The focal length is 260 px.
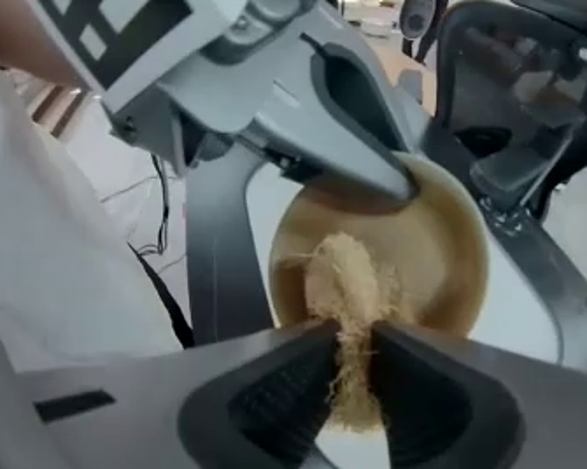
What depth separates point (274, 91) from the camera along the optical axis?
8.6 cm

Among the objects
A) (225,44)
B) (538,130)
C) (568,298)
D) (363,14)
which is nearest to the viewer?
(225,44)

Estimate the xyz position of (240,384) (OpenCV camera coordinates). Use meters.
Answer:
(-0.013, 0.036, 0.062)

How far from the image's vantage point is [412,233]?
137 millimetres

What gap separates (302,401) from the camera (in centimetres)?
8.6

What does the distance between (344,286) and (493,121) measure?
55.4 centimetres

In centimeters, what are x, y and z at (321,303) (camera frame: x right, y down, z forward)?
(1.3, 3.3, 12.7)

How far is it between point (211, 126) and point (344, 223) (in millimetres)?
94

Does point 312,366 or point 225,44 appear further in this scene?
point 312,366

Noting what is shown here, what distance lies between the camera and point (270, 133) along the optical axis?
8.8 centimetres

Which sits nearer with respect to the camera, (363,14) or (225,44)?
(225,44)

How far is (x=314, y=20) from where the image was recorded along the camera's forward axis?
0.316 feet

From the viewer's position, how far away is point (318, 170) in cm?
11.0

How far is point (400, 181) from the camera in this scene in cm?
12.4

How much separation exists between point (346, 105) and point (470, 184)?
0.327 m

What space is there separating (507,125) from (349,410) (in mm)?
608

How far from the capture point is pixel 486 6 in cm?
23.0

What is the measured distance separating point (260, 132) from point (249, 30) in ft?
0.108

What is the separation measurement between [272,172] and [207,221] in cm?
12.0

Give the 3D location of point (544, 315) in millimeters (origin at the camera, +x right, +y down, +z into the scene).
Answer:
(294, 116, 231)

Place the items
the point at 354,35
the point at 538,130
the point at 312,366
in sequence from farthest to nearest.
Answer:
1. the point at 538,130
2. the point at 354,35
3. the point at 312,366

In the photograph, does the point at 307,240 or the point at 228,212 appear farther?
the point at 228,212

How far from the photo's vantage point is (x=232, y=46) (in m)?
0.066
